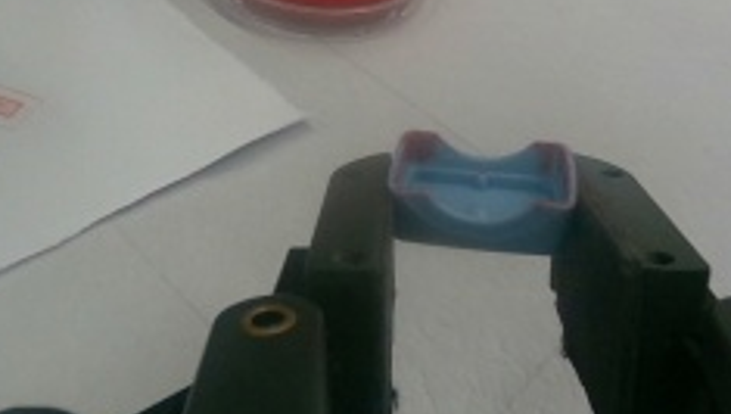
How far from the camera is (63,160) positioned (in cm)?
18.2

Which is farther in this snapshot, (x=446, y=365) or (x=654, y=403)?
(x=446, y=365)

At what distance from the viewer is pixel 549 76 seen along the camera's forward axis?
22.5cm

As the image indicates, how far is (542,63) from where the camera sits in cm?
23.0

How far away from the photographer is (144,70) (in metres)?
0.207

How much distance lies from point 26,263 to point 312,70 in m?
0.099

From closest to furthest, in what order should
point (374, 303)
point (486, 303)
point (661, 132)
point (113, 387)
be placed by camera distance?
point (374, 303) < point (113, 387) < point (486, 303) < point (661, 132)

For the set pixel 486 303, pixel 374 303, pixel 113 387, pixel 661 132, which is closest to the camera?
pixel 374 303

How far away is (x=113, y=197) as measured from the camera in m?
0.175

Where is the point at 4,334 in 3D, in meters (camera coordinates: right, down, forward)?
(-0.076, 0.027, 0.150)

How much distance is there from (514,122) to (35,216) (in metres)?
0.135

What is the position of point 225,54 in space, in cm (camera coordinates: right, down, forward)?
(-4.4, -4.8, 21.6)

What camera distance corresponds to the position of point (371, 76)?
0.708 ft

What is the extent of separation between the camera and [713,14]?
263mm

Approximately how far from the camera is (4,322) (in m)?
0.151

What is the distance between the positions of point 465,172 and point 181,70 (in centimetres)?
14.8

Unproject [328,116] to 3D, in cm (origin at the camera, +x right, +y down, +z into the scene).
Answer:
(-1.1, -2.7, 20.2)

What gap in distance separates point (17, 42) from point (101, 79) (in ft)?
0.104

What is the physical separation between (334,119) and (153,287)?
0.072m

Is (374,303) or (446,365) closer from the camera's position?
(374,303)

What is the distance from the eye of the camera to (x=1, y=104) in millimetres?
193

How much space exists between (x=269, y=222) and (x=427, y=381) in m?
0.057

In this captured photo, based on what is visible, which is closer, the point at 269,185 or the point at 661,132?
the point at 269,185
